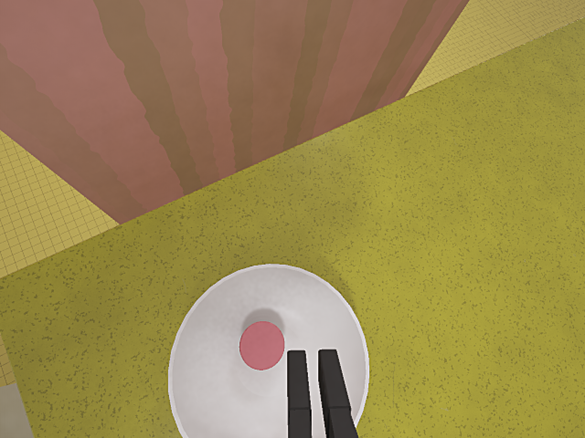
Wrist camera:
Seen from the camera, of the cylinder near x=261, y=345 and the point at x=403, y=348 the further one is the point at x=403, y=348.
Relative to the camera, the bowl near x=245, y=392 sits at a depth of 10.6 in.
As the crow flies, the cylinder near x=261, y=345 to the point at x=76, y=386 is 6.4 in.
